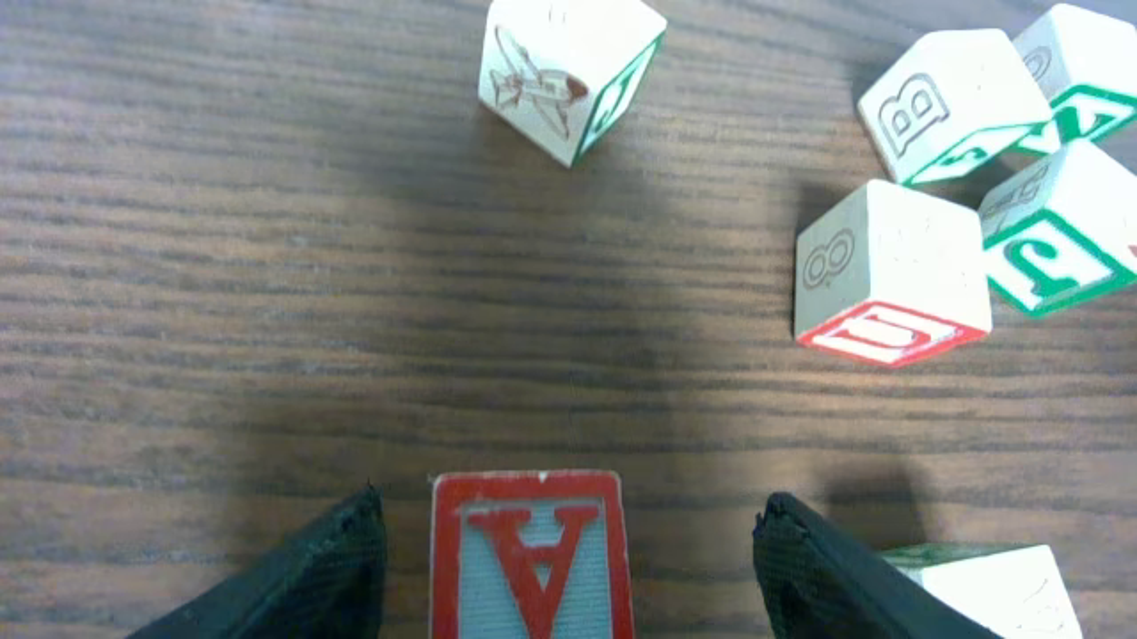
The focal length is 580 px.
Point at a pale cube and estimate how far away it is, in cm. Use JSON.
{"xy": [1059, 215], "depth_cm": 14.2}
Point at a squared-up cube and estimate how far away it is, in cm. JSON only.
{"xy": [894, 299], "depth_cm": 11.9}
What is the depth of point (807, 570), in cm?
8.0
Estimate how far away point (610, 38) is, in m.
0.123
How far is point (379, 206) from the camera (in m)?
0.131
